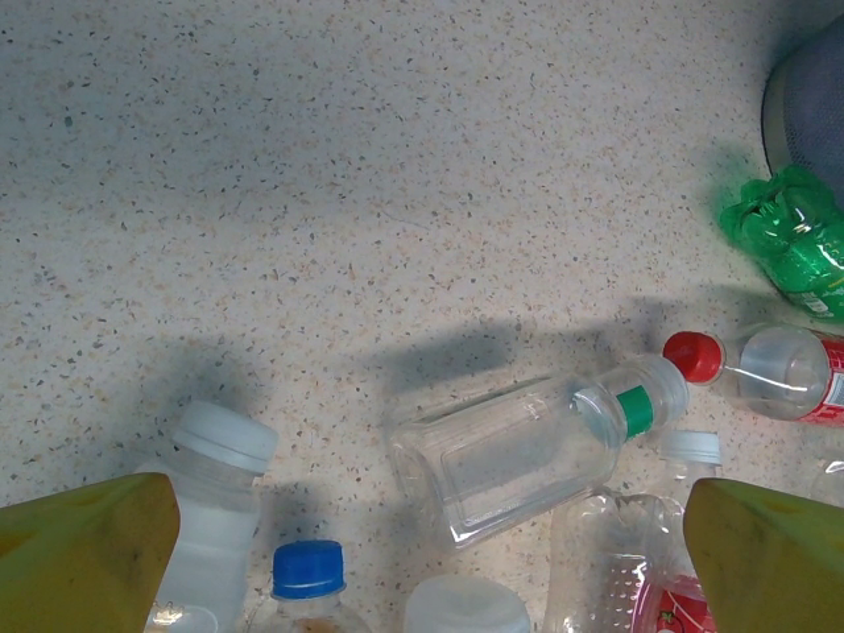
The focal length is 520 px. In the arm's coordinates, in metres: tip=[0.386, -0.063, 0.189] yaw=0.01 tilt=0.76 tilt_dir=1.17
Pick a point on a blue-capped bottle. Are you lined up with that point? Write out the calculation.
Blue-capped bottle: at (309, 583)
Going straight down, the gripper lands at: (306, 452)
Gap right in the image ≈ -0.001 m
Gap up in the image ≈ -0.052 m
Image right, in the arm's axes = (cos(yaw), sin(yaw)) = (cos(0.01), sin(0.01)) = (1.000, 0.010)
Image up, in the arm's axes = (-sin(yaw), cos(yaw)) = (-0.010, 1.000)
Move = gap right × image right + gap up × image up = -0.001 × (1.000, 0.010) + (-0.052) × (-0.010, 1.000) = (0.000, -0.052) m
Target = tip + move = (0.386, -0.063) + (0.000, -0.052) = (0.386, -0.115) m
Distance to move = √(0.000² + (-0.052)²) = 0.052 m
Lined up (within 0.02 m)? 0.052 ≥ 0.02, so no
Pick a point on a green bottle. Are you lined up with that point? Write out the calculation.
Green bottle: at (786, 223)
Going straight down, the gripper lands at: (306, 452)
Gap right in the image ≈ 0.293 m
Gap up in the image ≈ 0.142 m
Image right, in the arm's axes = (cos(yaw), sin(yaw)) = (cos(0.01), sin(0.01)) = (1.000, 0.010)
Image up, in the arm's axes = (-sin(yaw), cos(yaw)) = (-0.010, 1.000)
Move = gap right × image right + gap up × image up = 0.293 × (1.000, 0.010) + 0.142 × (-0.010, 1.000) = (0.292, 0.145) m
Target = tip + move = (0.386, -0.063) + (0.292, 0.145) = (0.678, 0.082) m
Distance to move = √(0.292² + 0.145²) = 0.326 m
Lined up (within 0.02 m)? 0.326 ≥ 0.02, so no
